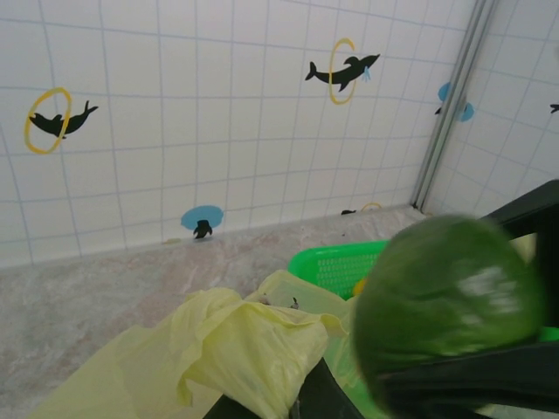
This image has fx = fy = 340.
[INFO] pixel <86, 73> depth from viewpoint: 508 millimetres
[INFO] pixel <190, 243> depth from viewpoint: 683 millimetres
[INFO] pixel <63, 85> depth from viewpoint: 502 millimetres
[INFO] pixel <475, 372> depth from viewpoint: 94 millimetres
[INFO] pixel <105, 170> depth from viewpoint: 586 millimetres
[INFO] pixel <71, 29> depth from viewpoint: 475 millimetres
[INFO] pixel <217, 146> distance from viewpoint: 659 millimetres
